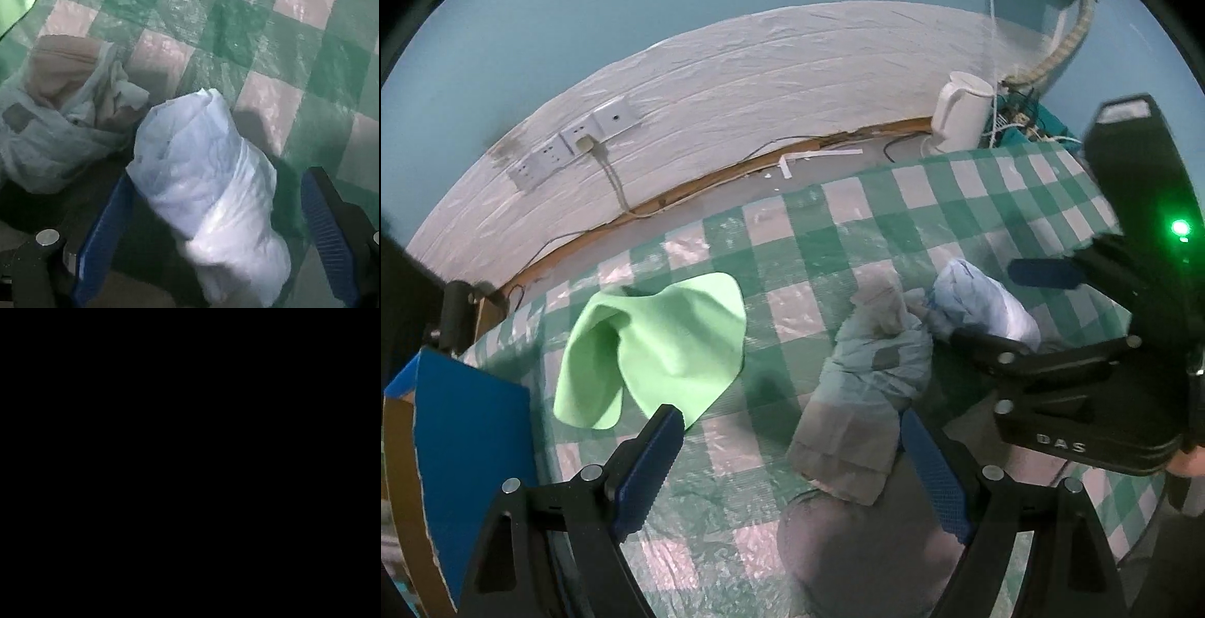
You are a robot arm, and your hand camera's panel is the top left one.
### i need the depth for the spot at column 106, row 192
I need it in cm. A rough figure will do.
10 centimeters from the camera.

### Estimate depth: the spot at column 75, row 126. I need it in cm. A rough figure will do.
It's 12 centimeters away.

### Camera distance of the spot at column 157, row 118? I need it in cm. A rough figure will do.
12 centimeters.

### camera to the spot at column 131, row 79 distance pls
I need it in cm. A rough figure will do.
I'd estimate 16 centimeters.

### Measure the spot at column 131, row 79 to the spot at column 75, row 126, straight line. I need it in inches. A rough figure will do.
Around 2 inches, point to point.

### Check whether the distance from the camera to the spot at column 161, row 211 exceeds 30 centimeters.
no

